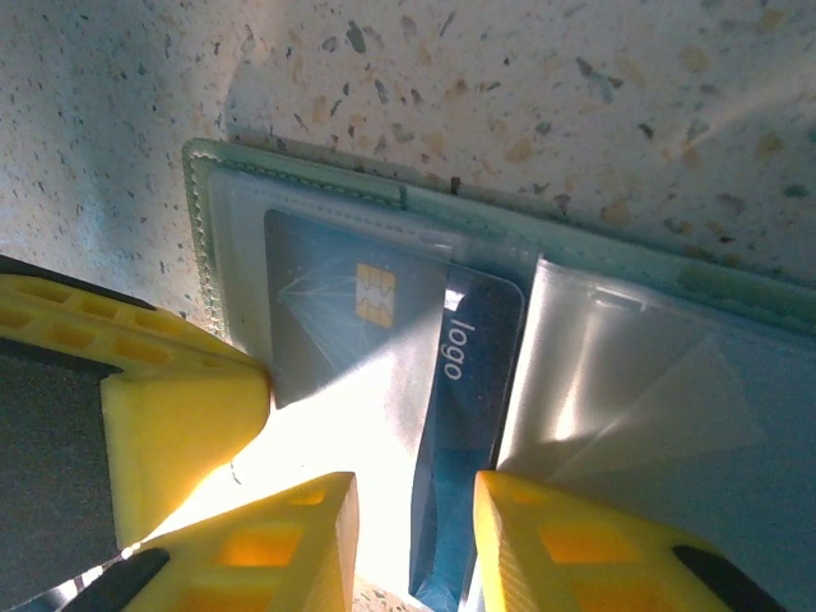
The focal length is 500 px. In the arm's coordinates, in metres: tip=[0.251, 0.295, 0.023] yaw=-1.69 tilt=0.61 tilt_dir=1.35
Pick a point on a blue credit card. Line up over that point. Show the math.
Blue credit card: pixel (466, 408)
Spot straight below the gripper: (435, 477)
Offset right in the image ≈ 0.007 m
Offset up in the image ≈ 0.019 m
Image right, in the arm's axes = (cos(yaw), sin(yaw)) = (cos(-1.69), sin(-1.69)) = (-0.119, -0.993)
Image up, in the arm's axes = (-sin(yaw), cos(yaw)) = (0.993, -0.119)
Move = offset right × image right + offset up × image up = 0.007 × (-0.119, -0.993) + 0.019 × (0.993, -0.119) = (0.018, -0.009) m
Target = tip + move = (0.251, 0.295) + (0.018, -0.009) = (0.269, 0.286) m
Length of the move = √(0.018² + (-0.009)²) = 0.02012 m
Lined up before the move (within 0.02 m)? 0.02012 ≥ 0.02, so no
